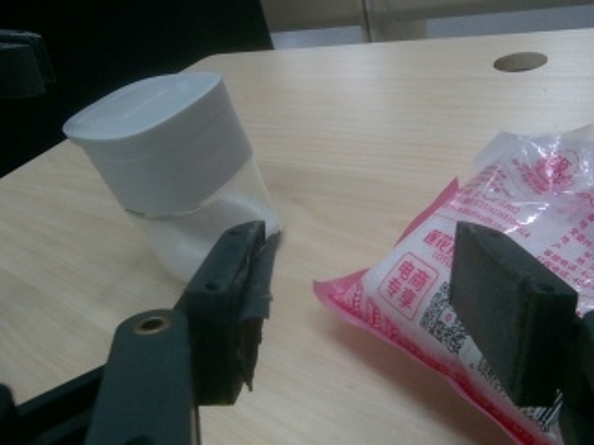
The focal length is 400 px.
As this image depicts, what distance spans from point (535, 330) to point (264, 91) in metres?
0.496

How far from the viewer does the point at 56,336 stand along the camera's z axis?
0.280m

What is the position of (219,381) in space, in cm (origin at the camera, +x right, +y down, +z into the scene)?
(-1.4, 2.9, 7.4)

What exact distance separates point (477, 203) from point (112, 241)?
11.59 inches

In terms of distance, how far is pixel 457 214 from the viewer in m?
0.180

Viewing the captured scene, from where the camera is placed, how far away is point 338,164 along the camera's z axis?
1.121 feet

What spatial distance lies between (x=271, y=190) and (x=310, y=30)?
188.4cm

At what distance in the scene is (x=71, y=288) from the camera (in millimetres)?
317

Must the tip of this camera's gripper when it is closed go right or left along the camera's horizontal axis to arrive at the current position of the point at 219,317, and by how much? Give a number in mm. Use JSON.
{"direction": "left", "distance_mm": 29}

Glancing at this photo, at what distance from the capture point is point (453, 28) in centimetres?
192.8

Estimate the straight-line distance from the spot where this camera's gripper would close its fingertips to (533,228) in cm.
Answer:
9.4

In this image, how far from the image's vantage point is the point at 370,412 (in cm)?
17.9

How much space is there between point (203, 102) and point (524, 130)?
0.246m

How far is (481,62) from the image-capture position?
1.364 feet

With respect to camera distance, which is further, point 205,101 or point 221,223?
point 221,223

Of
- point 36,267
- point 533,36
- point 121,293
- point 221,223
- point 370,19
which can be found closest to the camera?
point 221,223

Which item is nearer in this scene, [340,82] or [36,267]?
[36,267]

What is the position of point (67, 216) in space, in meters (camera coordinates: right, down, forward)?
(-0.224, -0.006, 0.408)

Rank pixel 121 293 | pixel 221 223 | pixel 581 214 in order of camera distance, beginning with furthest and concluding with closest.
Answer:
pixel 121 293 → pixel 221 223 → pixel 581 214

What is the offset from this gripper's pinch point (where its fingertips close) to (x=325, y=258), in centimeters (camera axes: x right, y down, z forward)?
(0.3, 1.7, 14.9)

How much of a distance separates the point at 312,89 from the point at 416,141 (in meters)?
0.192

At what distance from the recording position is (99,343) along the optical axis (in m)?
0.263

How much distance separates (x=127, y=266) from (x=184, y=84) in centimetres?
15.6

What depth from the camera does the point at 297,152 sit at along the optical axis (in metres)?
0.376

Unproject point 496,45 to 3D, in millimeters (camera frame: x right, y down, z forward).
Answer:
(224, -199, 438)

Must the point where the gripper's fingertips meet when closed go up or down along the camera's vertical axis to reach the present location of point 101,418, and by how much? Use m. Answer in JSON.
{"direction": "down", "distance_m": 0.017}

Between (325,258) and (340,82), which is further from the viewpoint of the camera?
(340,82)
